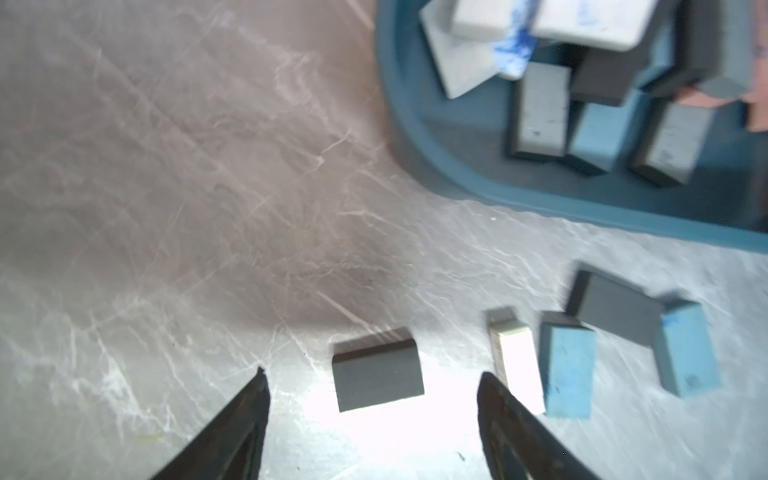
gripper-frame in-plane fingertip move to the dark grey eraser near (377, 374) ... Right by 0.1 cm and down by 3.6 cm
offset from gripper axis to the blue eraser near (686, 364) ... Right by 16.7 cm and down by 3.5 cm
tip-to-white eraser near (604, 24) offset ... Right by 10.1 cm, up by 11.3 cm and forward by 8.2 cm
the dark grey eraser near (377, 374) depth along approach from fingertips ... 3.2 cm
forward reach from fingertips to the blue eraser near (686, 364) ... 3.7 cm
